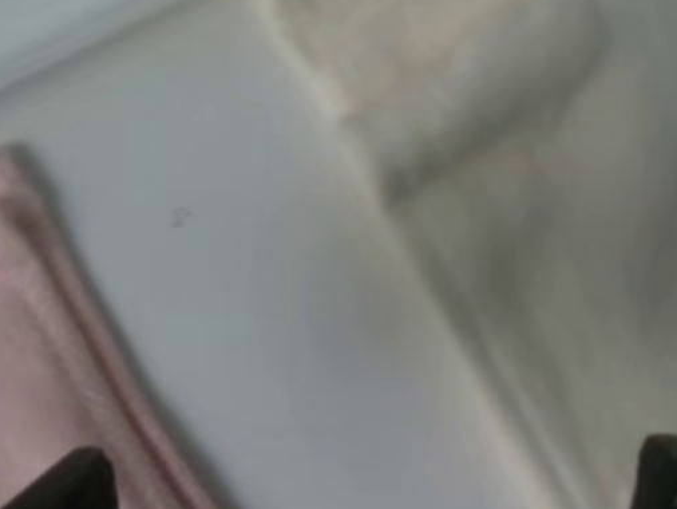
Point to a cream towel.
(510, 217)
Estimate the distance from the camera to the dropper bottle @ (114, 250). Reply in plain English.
I can't see the dropper bottle here.
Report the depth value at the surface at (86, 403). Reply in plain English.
16.7 centimetres, roughly.
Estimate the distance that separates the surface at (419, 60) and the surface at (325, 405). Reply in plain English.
It's about 7.6 centimetres.
